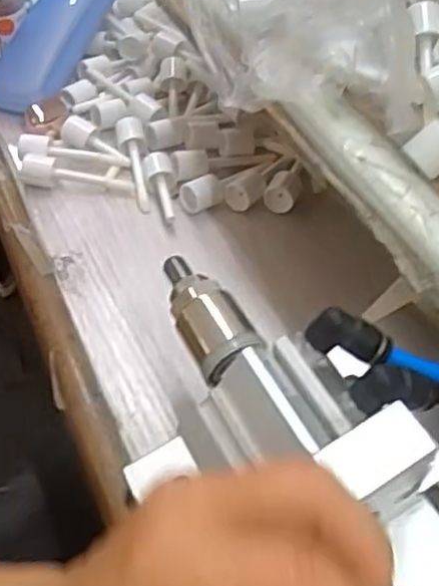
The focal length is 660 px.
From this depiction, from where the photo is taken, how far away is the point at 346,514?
18.4cm

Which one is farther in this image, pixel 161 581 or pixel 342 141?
pixel 342 141

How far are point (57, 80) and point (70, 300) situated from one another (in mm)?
191

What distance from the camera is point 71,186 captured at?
445 mm

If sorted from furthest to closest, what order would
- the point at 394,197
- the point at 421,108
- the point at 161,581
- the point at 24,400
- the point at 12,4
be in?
the point at 24,400 > the point at 12,4 > the point at 421,108 > the point at 394,197 > the point at 161,581

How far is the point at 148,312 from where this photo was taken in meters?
0.391

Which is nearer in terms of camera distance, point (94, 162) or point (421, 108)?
point (421, 108)

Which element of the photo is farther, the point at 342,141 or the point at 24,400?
the point at 24,400

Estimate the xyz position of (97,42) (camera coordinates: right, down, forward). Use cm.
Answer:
(-10.3, -21.1, 53.0)

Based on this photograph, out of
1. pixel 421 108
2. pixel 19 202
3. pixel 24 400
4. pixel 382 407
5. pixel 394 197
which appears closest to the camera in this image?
pixel 382 407

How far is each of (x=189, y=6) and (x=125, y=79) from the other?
0.173 meters

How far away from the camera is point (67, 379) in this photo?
0.353 meters

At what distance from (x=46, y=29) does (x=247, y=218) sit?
0.781ft

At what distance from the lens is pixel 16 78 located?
0.483 meters

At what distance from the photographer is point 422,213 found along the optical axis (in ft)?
0.910

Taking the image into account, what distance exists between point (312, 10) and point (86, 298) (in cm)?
20.7

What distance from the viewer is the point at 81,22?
507 mm

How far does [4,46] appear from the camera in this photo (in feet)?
1.656

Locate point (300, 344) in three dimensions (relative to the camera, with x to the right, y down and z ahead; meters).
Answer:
(0.031, 0.019, 0.263)

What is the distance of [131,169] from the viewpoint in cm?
45.6

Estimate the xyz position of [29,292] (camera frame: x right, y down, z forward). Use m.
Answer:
(-0.110, -0.001, 0.386)

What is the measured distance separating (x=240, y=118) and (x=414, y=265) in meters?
0.237

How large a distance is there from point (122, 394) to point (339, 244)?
0.537ft
